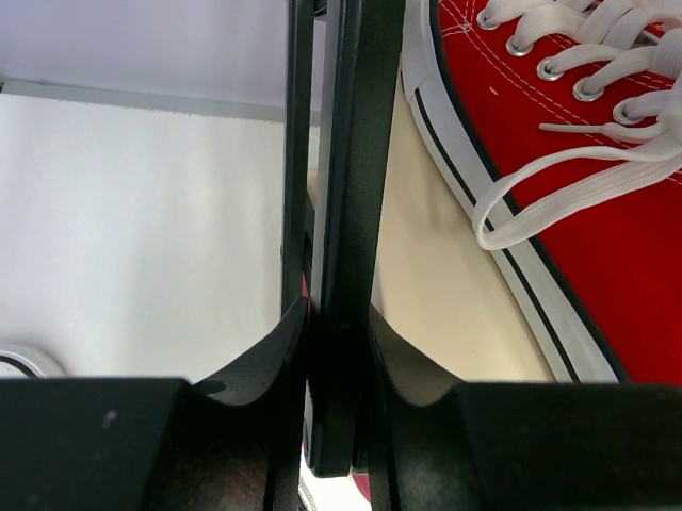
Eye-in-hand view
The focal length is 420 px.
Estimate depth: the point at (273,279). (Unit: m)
0.382
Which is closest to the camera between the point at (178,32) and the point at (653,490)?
point at (653,490)
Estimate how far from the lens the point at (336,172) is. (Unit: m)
0.097
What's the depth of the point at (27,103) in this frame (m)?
0.405
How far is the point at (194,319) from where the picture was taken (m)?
0.356
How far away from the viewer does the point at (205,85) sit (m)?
0.428
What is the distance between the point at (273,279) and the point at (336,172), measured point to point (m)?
0.294
